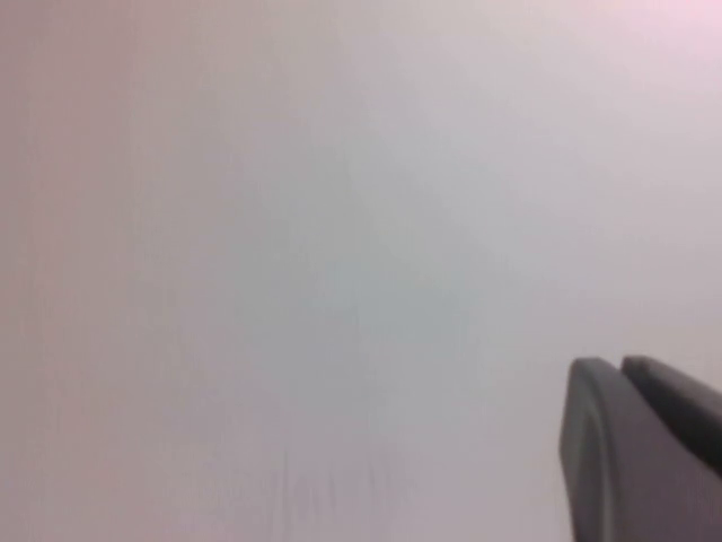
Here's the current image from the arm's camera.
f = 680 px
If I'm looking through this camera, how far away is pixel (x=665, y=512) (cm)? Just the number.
4.6

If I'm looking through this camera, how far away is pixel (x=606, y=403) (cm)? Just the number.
8.5

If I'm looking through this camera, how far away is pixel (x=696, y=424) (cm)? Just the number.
8.0

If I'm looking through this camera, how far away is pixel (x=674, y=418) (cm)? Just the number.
8.2

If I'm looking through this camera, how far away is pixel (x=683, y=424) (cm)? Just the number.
8.0

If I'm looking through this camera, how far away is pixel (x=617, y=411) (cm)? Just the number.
8.2

